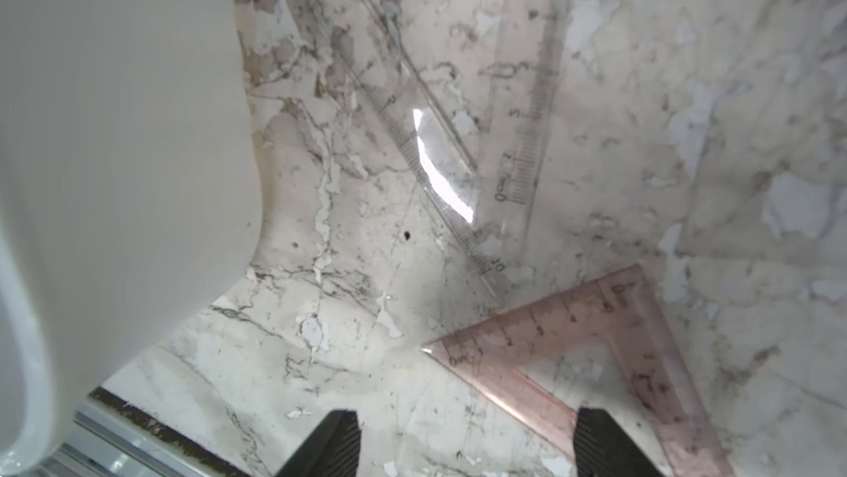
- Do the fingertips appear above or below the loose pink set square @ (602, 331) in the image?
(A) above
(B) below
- (B) below
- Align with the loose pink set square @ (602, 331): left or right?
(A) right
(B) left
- (A) right
